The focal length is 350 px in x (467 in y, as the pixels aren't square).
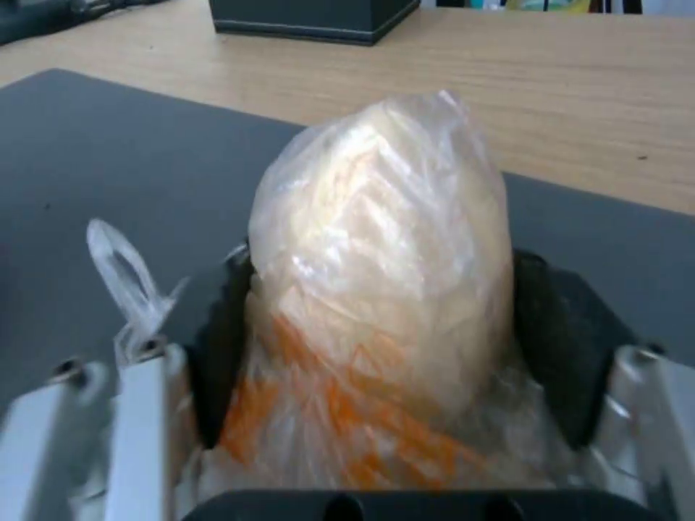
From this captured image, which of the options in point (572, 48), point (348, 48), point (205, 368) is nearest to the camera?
point (205, 368)

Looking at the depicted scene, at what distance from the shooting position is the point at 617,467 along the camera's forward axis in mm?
76

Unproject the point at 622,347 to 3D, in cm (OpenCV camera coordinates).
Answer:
(6.0, 1.4, 7.7)

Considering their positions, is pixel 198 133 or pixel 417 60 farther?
pixel 417 60

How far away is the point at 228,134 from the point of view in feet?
0.731

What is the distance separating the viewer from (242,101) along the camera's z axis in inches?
10.02

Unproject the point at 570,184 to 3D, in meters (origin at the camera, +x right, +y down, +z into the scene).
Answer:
(0.100, -0.025, 0.158)

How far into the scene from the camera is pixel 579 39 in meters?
0.269

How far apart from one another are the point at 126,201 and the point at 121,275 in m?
0.053

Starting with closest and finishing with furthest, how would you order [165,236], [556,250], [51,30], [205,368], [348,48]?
[205,368] < [556,250] < [165,236] < [348,48] < [51,30]

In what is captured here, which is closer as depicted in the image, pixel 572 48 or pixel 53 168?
pixel 53 168

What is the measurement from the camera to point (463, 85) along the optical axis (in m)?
0.237

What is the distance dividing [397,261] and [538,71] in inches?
8.39

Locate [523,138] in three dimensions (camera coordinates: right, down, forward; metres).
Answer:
(0.092, -0.048, 0.186)

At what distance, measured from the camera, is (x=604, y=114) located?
19.5 centimetres

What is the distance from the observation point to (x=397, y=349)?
0.287ft

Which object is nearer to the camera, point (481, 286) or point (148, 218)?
point (481, 286)

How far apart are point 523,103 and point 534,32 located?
0.114 m

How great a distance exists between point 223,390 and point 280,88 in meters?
0.210

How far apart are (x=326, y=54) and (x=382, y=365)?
0.265 metres

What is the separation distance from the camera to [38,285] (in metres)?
0.151

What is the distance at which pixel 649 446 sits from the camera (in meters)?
0.070

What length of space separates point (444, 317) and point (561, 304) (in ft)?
0.102
